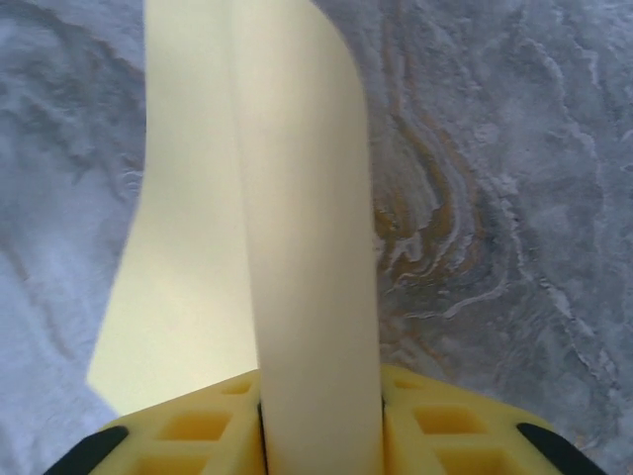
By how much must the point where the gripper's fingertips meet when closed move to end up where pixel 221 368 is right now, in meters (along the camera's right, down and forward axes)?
(-0.039, 0.016, 0.059)

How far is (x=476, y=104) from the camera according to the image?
0.107 meters

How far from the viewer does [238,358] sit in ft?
0.487

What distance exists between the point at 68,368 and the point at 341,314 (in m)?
0.196

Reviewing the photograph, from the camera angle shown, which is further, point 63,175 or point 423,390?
point 63,175

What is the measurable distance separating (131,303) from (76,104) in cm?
10.1

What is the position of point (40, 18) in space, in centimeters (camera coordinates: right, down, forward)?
(-14.3, -11.3, 19.7)

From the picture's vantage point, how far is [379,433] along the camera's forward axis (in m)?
0.069

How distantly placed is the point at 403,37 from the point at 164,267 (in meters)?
0.126

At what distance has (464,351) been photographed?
0.111 metres

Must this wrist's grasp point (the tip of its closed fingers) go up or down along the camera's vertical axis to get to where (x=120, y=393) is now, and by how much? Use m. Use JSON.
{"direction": "down", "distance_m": 0.038}

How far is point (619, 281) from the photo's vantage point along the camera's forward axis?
3.72 inches

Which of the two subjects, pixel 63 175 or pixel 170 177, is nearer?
pixel 170 177

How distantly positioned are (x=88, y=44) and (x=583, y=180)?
21.0 centimetres

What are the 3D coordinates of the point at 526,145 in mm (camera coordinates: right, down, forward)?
(56, -25, 102)

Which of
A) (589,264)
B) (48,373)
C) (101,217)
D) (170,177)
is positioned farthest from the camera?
(48,373)

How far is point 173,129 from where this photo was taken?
0.520 feet

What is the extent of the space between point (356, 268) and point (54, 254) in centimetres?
19.7

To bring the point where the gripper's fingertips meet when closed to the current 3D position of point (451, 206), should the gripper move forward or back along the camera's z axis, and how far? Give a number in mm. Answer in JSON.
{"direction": "forward", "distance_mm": 18}

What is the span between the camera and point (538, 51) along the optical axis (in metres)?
0.100

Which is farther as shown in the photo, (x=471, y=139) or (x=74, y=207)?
(x=74, y=207)

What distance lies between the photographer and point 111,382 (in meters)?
0.184

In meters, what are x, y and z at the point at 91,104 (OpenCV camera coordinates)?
(-0.108, -0.063, 0.182)

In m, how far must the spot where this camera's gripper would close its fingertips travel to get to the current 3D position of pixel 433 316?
0.042

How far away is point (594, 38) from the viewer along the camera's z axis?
9.5 cm

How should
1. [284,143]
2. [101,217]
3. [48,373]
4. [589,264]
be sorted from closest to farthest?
[284,143]
[589,264]
[101,217]
[48,373]
